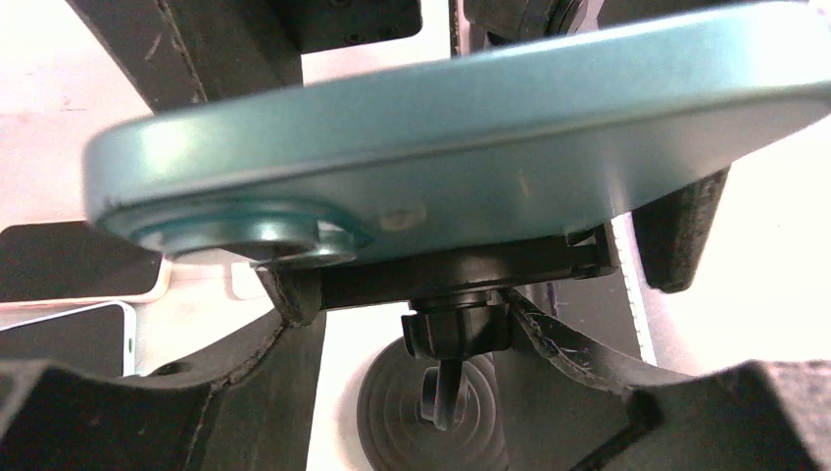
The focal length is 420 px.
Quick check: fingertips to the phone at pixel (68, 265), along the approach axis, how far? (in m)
Roughly 0.117 m.
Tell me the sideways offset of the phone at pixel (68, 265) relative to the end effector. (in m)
Something like 0.282 m left.
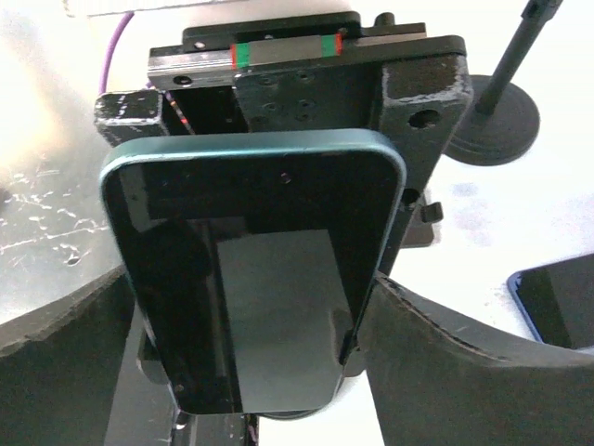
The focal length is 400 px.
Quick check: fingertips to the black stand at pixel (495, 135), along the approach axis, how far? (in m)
Roughly 0.242 m.
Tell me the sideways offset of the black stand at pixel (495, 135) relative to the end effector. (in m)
Something like 0.256 m right.
